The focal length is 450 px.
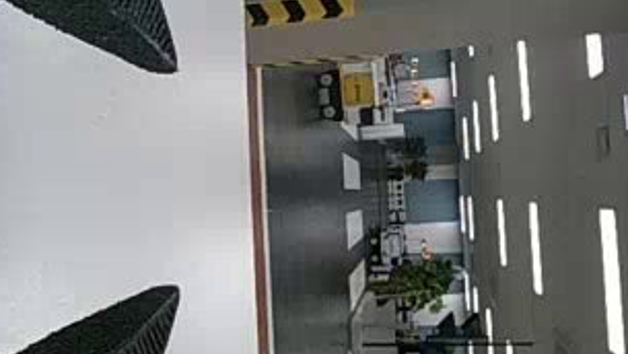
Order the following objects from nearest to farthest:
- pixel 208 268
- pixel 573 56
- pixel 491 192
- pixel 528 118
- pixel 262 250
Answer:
pixel 208 268, pixel 262 250, pixel 573 56, pixel 528 118, pixel 491 192

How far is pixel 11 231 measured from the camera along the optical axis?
10.88 inches

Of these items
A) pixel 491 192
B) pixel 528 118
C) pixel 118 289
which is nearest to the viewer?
pixel 118 289

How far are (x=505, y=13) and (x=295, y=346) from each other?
2875mm

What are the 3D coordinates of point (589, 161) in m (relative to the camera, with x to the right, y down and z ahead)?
(2.598, -0.146, 3.983)

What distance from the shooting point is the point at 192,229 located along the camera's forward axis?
0.482 metres

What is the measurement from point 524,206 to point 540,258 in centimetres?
107.8

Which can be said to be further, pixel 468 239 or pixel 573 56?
pixel 468 239

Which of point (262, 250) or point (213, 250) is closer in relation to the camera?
point (213, 250)

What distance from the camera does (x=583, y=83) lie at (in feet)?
13.157

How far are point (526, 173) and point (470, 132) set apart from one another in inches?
102.70

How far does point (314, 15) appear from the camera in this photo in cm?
223.4

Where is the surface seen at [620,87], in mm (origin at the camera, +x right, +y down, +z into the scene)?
(2401, -703, 3283)

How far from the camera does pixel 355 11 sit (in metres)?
2.207

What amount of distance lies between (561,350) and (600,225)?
6.810 feet

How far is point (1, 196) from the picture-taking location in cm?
27.1

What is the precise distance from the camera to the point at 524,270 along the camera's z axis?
22.742 feet

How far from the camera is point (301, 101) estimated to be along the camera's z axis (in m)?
4.427

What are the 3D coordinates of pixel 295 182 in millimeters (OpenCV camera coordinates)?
(-157, 46, 4052)

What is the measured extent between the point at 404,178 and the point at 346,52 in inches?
270.41

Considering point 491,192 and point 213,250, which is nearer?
point 213,250

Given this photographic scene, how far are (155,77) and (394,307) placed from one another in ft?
29.733

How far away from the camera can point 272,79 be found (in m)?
3.569
